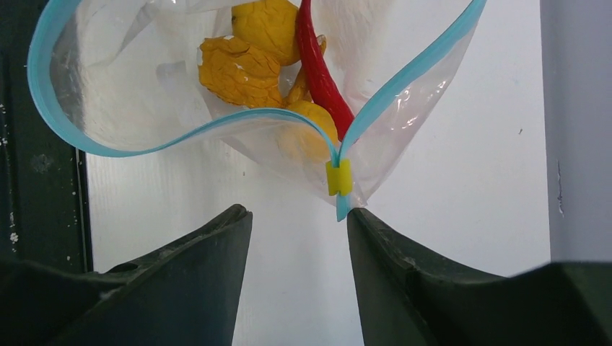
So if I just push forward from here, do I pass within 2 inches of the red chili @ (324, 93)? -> Yes
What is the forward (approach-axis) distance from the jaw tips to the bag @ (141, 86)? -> 16.7 centimetres
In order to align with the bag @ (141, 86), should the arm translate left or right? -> Left
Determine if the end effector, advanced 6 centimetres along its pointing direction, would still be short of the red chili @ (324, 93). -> Yes
